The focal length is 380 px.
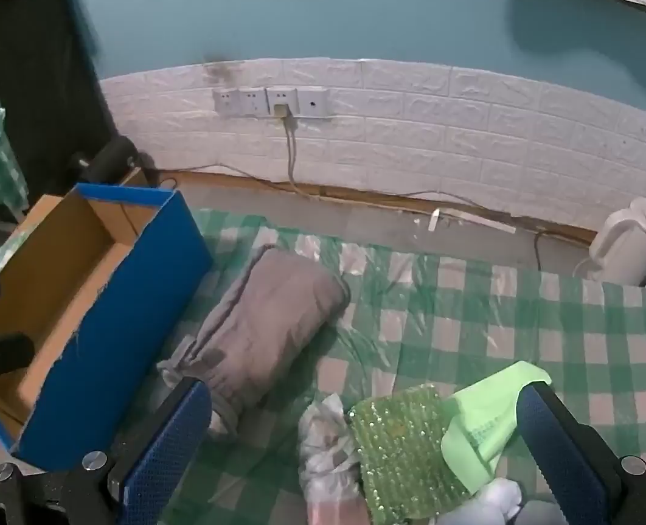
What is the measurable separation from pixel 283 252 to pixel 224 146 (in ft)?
2.59

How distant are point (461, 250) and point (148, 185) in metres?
1.06

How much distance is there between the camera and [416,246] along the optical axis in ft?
3.04

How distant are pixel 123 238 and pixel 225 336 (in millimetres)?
293

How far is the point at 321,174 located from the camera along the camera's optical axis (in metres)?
1.04

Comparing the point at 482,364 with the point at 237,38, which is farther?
the point at 237,38

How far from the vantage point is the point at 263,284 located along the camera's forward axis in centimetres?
37.6

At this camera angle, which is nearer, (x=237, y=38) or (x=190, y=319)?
(x=190, y=319)

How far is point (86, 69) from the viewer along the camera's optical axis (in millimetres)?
945

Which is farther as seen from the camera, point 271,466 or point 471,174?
point 471,174

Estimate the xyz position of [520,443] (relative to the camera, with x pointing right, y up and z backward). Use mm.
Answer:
(178, -165, -280)

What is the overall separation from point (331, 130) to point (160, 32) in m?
0.57

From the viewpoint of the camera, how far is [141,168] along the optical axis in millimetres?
1158

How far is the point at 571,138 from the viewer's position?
678 mm

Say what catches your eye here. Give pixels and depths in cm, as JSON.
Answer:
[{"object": "grey roll", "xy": [268, 323], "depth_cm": 33.4}, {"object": "pale green sheet", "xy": [490, 414], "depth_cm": 30.0}, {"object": "green sequin pouch", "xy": [405, 457], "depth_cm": 24.3}, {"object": "crumpled bag", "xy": [326, 451], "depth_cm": 26.1}, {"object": "checked cloth", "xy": [589, 323], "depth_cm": 33.3}, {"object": "white kettle", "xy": [629, 246], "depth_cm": 60.4}]

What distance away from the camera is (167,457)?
8.0cm

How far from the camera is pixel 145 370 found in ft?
1.17

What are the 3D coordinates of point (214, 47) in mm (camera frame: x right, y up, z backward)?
(-290, 552, -826)
